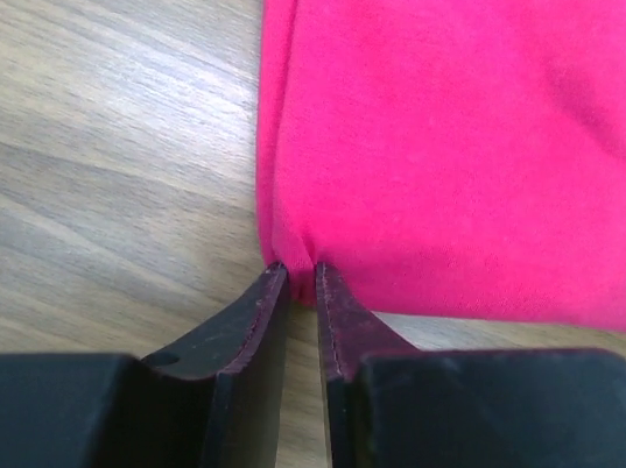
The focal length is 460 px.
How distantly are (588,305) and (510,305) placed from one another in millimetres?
28

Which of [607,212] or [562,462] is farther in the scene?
[607,212]

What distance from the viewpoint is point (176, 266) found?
148 mm

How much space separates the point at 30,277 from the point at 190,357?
9.4 cm

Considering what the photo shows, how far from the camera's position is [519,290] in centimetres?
15.3

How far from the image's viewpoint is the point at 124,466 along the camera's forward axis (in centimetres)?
3.7

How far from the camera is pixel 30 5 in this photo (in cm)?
13.6

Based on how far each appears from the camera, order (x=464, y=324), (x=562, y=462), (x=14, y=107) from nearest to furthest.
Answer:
(x=562, y=462), (x=14, y=107), (x=464, y=324)

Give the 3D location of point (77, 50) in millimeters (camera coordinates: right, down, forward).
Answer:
(-72, -56, 138)

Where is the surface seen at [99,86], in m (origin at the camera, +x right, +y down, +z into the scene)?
(-0.066, -0.046, 0.140)

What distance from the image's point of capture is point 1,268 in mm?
141

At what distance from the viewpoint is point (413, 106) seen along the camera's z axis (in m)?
0.148

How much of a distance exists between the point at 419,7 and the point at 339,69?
32 millimetres

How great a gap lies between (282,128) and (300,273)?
0.150ft

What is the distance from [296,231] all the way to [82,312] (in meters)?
0.073

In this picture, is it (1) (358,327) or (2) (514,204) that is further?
(2) (514,204)

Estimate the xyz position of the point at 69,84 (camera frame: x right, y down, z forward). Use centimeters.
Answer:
(-7.5, -4.6, 13.9)

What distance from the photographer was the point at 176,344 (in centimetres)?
8.5

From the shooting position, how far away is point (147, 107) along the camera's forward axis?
0.468 ft

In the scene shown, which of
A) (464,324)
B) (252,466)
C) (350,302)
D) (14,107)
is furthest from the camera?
(464,324)

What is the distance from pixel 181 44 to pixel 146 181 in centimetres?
4.4

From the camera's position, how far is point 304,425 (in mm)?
158
